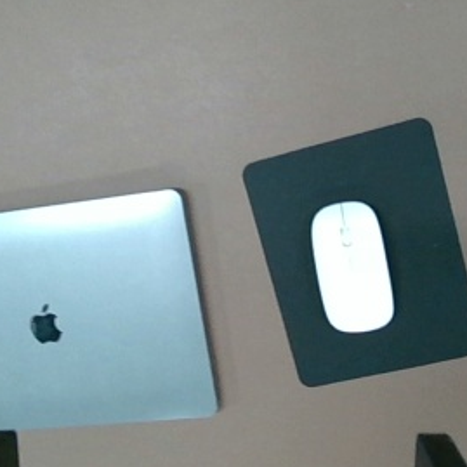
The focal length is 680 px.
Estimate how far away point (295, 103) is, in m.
0.571
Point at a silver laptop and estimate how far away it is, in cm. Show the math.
Pixel: (47, 315)
Opposite edges: (32, 208), (63, 426)
Span in the image = √((63 - 32)² + (426 - 208)²) = 220 px
True span ≈ 21.1 cm
Distance from the camera = focal length · true span / span in the image = 680 · 21.1 / 220 = 65.2 cm
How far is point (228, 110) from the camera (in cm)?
58.1
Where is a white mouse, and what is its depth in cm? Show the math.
Pixel: (348, 245)
Opposite edges: (340, 204), (363, 332)
Span in the image = √((363 - 340)² + (332 - 204)²) = 130 px
True span ≈ 11.1 cm
Distance from the camera = focal length · true span / span in the image = 680 · 11.1 / 130 = 58.1 cm
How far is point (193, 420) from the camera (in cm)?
63.1
